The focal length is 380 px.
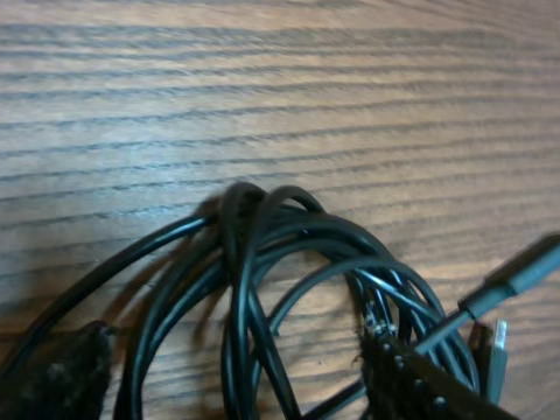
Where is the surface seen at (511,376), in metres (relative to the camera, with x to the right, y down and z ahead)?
(0.110, 0.079, 0.191)

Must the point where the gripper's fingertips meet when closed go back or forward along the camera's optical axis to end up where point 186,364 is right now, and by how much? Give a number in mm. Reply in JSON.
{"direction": "forward", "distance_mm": 26}

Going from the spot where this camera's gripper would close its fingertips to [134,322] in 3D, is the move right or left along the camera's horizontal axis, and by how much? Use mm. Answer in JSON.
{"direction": "left", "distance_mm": 35}

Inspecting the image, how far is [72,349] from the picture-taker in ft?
0.236

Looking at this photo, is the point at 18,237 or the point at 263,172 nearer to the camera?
the point at 18,237

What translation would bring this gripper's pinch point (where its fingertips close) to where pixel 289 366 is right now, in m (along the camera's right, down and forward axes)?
(0.013, 0.023, 0.043)

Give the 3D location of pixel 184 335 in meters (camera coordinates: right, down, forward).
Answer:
(-0.031, 0.041, 0.122)

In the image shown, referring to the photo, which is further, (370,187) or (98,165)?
(370,187)

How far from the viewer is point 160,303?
0.365 feet

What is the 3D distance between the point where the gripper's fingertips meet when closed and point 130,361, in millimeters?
34

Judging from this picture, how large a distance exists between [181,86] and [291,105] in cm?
4.3

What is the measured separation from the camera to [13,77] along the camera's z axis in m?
0.106

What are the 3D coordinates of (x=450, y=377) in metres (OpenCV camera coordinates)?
(0.031, 0.030, 0.071)

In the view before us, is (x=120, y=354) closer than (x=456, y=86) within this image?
Yes

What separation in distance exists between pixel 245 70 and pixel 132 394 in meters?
0.115

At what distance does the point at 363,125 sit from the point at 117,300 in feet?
0.390

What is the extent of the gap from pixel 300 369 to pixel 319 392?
1.2 centimetres

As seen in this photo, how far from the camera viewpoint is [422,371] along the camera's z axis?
0.073 meters

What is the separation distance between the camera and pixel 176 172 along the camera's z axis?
12.6cm

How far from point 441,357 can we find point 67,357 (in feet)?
0.398

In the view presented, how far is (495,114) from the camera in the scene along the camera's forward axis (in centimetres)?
20.6

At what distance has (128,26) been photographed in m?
0.123

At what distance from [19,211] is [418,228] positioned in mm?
154

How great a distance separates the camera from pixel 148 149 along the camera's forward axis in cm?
12.2

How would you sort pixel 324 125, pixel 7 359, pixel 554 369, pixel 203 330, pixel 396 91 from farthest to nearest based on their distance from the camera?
pixel 554 369
pixel 396 91
pixel 324 125
pixel 203 330
pixel 7 359

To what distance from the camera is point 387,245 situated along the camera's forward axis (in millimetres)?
164

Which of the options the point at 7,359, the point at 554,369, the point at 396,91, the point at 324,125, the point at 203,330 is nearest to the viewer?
the point at 7,359
